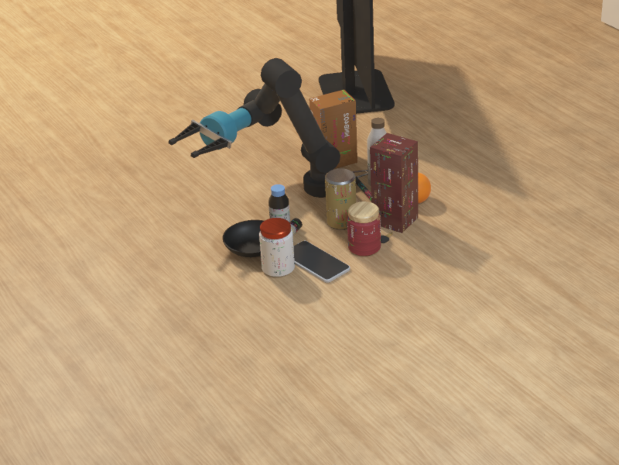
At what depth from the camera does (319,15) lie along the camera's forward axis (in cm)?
389.5

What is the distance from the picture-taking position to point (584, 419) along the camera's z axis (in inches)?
95.04

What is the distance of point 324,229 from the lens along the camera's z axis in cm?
296.6

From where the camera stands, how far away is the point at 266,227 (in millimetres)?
2781

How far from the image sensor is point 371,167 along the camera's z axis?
9.487ft

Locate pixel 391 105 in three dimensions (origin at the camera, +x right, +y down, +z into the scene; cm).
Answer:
(20.6, -32.1, 340.6)

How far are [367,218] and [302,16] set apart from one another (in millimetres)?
1239

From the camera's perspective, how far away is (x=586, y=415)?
7.952 ft

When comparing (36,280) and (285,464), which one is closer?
(285,464)

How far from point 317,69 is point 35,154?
0.799m

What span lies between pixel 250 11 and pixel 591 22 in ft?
3.210

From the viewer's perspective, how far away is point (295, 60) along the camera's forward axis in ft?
12.022

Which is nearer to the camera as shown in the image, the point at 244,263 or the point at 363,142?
the point at 244,263

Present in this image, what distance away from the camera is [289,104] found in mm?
2924

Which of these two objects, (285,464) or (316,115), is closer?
(285,464)

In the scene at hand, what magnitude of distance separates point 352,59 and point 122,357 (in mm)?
1136

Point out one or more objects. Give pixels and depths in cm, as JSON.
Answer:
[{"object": "bottle", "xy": [278, 203], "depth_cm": 292.2}, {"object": "can", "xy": [339, 197], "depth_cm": 290.9}]

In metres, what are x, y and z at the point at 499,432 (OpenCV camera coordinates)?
(0.337, 0.354, 2.397)
